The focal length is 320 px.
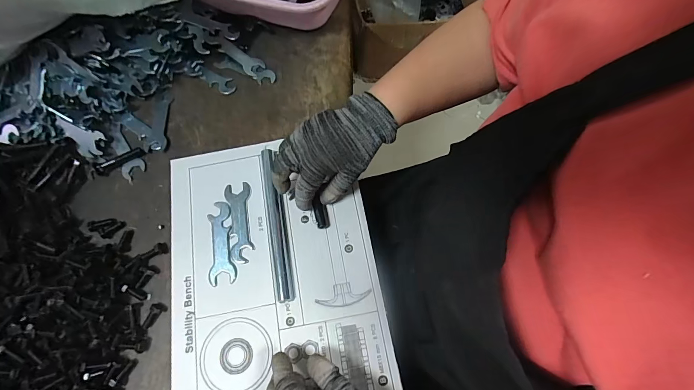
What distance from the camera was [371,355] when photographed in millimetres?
321

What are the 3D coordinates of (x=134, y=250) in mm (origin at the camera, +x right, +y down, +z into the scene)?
(-246, 65, 373)

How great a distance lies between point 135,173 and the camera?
408 mm

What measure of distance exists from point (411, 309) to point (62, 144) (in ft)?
1.602

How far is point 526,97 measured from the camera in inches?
8.33

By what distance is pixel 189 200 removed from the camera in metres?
0.384

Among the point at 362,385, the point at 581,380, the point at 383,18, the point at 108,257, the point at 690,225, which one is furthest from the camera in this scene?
the point at 383,18

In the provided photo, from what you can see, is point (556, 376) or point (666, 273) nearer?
point (666, 273)

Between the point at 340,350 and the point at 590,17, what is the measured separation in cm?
32.6

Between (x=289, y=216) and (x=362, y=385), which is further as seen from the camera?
(x=289, y=216)

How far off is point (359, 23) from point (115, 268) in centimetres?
96.1

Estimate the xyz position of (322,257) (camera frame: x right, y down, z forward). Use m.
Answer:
(-0.027, 0.069, 0.354)

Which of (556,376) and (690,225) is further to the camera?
(556,376)

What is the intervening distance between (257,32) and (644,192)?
46.9 centimetres

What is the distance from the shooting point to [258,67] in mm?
444

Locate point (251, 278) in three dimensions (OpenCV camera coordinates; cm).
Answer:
(-10.5, 9.2, 35.1)

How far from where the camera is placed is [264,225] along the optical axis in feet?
1.206

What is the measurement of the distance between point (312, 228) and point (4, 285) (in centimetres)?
32.9

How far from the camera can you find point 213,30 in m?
0.454

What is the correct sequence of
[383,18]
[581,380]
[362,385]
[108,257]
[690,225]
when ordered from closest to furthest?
[690,225] < [581,380] < [362,385] < [108,257] < [383,18]

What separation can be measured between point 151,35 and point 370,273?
40.2 centimetres

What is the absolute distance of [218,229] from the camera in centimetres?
37.0

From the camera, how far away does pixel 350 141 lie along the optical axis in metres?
0.311
